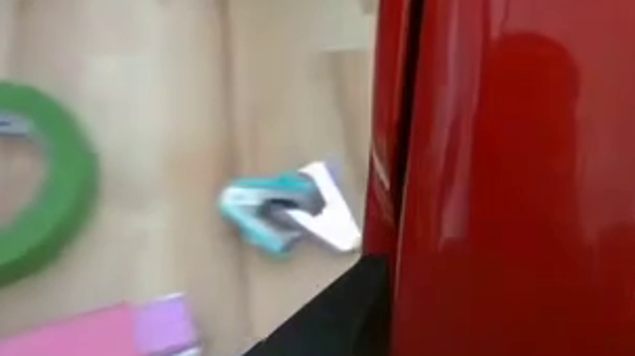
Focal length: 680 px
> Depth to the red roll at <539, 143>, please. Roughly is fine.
I'd say 7 centimeters.
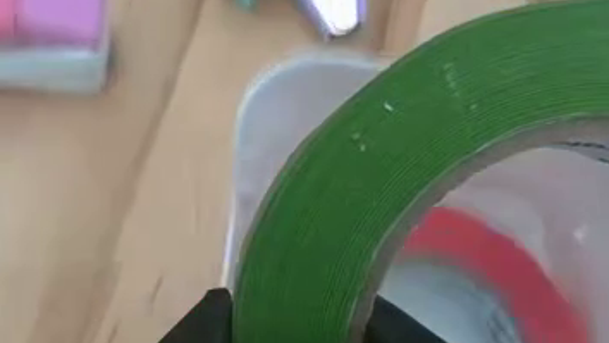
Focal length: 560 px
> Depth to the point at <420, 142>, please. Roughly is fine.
I'd say 9 centimeters.
